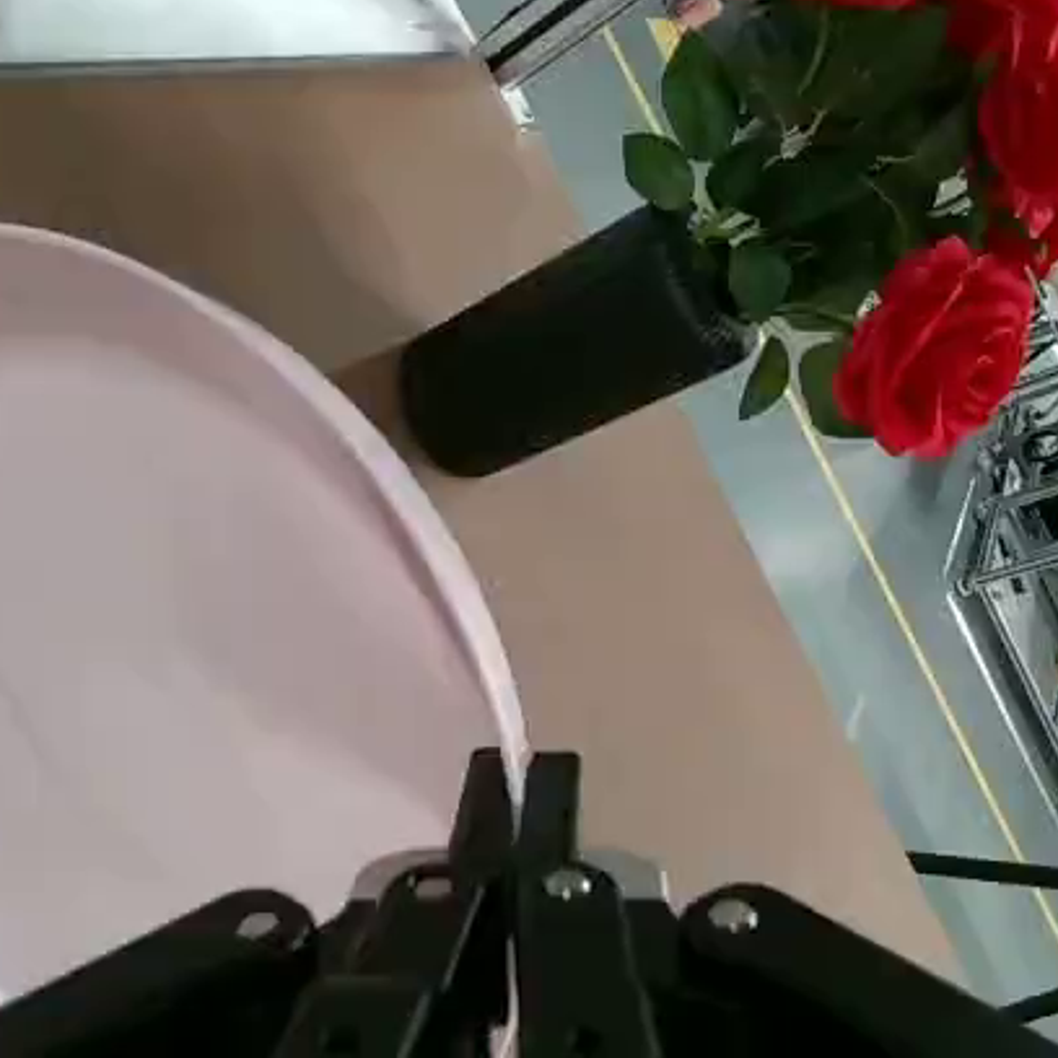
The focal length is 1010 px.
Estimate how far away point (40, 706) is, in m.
0.20
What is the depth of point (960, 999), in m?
0.09
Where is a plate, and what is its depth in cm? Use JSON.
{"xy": [125, 641], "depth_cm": 18.9}
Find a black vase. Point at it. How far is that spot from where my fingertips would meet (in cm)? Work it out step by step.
Where the fingertips would meet: pixel (531, 792), depth ≈ 15.6 cm
Black vase: pixel (621, 320), depth ≈ 50.0 cm
Ahead = object depth - fingertip depth = 50.0 - 15.6 = 34.4 cm
Right of the fingertips ≈ 2.5 cm
Down from the fingertips ≈ -11.4 cm
Distance = √(ahead² + right² + down²) = √(34.4² + 2.5² + (-11.4)²) = 36.3 cm
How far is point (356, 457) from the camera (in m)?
0.15
